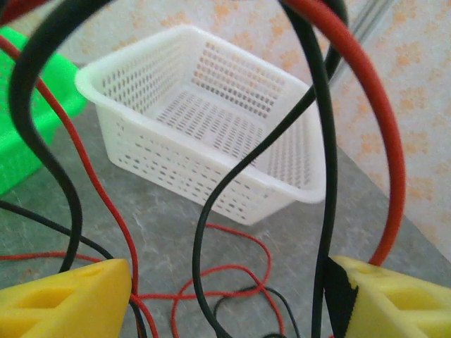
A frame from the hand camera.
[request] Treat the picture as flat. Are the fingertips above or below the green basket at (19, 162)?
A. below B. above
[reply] A
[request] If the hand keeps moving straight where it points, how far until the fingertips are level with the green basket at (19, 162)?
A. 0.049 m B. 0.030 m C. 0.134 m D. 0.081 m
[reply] C
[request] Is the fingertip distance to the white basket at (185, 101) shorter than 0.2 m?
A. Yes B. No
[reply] B
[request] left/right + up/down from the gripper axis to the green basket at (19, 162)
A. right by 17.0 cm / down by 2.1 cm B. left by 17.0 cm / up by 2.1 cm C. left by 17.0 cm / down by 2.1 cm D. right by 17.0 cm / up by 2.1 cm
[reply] C
